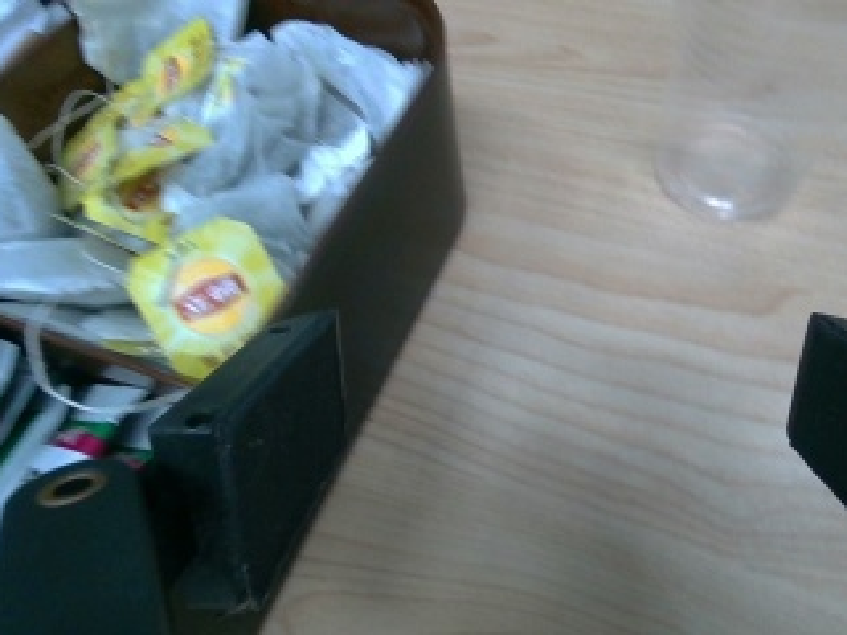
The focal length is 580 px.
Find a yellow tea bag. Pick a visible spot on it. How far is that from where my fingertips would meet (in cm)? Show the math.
Where the fingertips would meet: pixel (555, 350), depth ≈ 11.2 cm
Yellow tea bag: pixel (205, 281), depth ≈ 11.9 cm
Ahead = object depth - fingertip depth = 11.9 - 11.2 = 0.7 cm
Right of the fingertips ≈ -7.2 cm
Down from the fingertips ≈ -1.4 cm
Straight-line distance = √(ahead² + right² + down²) = √(0.7² + (-7.2)² + (-1.4)²) = 7.4 cm
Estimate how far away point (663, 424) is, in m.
0.157
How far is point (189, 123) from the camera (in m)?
0.168
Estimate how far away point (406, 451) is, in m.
0.156
